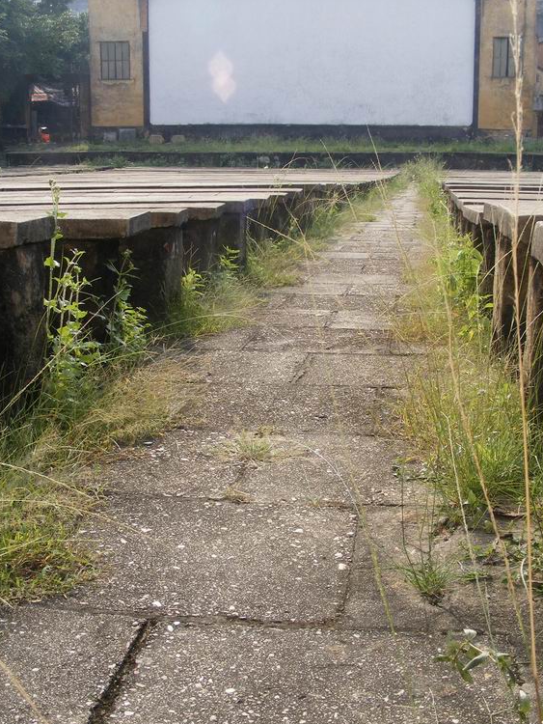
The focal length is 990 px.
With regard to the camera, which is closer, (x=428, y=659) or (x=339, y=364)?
(x=428, y=659)

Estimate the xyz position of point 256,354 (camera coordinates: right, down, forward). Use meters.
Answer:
(-0.05, -0.02, 3.43)

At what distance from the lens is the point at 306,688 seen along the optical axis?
1.34 meters

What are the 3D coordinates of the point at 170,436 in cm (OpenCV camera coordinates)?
(-25, 19, 247)

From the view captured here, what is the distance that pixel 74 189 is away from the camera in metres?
5.67

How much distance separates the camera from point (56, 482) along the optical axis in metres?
1.81

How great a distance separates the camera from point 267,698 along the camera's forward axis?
4.33ft

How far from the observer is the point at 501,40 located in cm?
2477

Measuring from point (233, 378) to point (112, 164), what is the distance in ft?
53.2

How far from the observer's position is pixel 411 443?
2.38m

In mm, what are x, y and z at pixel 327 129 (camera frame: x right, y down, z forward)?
(1447, -5992, 25629)

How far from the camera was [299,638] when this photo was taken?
1480 millimetres

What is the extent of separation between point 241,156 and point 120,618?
64.3 ft

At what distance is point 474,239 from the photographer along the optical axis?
452 centimetres

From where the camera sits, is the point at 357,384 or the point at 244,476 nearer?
the point at 244,476

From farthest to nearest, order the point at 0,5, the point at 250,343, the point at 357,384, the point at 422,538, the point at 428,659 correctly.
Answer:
the point at 0,5
the point at 250,343
the point at 357,384
the point at 422,538
the point at 428,659

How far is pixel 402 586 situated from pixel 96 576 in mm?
522

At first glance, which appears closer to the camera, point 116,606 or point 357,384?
point 116,606

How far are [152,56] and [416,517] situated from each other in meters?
25.6

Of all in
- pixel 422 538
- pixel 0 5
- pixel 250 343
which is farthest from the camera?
pixel 0 5

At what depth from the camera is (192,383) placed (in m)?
2.96

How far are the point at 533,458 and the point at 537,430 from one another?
11cm

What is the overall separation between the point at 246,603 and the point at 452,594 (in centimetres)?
34
